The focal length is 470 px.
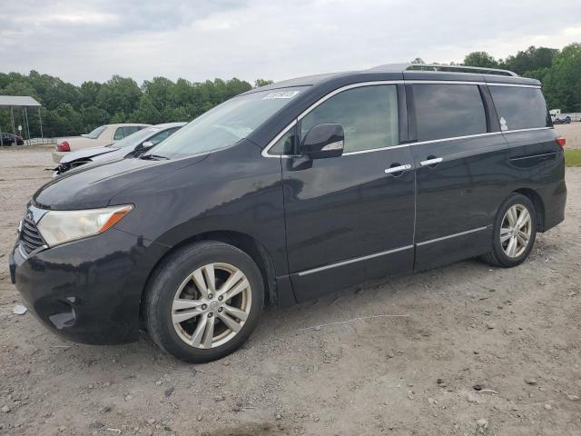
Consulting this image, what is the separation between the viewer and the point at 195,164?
301 cm

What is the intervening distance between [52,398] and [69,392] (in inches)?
3.6

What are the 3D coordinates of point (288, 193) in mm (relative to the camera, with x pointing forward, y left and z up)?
(3166, 15, 162)

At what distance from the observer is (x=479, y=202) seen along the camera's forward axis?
13.9 ft

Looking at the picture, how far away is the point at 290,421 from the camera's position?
2.46m

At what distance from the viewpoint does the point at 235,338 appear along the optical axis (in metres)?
3.10

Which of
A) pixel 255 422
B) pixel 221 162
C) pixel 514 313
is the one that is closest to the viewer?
pixel 255 422

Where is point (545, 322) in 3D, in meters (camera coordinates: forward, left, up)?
(3.52, -1.90, -0.78)

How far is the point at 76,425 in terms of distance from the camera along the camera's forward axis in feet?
8.14

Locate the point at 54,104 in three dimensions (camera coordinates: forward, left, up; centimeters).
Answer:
(7981, 4009, 1932)

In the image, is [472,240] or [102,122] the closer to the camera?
[472,240]

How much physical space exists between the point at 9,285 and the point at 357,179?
3465 millimetres

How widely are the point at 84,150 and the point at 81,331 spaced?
31.0 feet

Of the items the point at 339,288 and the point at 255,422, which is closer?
the point at 255,422

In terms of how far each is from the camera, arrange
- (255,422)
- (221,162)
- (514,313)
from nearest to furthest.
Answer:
(255,422) < (221,162) < (514,313)

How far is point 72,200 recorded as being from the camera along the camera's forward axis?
277 cm

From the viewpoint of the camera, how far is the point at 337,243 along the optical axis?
3.40 meters

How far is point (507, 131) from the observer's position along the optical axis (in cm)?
455

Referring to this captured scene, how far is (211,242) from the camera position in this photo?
2.99 meters

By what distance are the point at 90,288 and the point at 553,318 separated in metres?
3.29

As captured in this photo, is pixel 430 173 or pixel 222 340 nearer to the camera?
pixel 222 340

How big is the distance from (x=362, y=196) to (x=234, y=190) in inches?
39.3

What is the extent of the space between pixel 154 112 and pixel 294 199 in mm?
76449
